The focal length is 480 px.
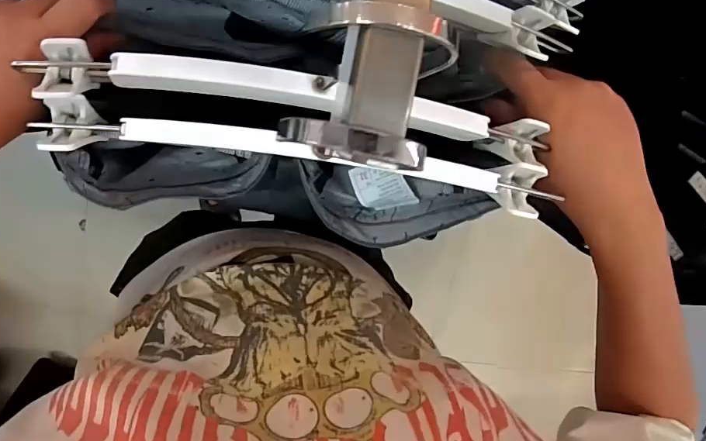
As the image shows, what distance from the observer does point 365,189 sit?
41.5cm

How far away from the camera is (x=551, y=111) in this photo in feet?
0.88

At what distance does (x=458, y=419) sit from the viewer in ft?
0.77

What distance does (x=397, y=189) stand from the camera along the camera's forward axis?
40.3cm

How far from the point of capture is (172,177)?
37.3cm

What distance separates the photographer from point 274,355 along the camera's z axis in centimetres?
26.9
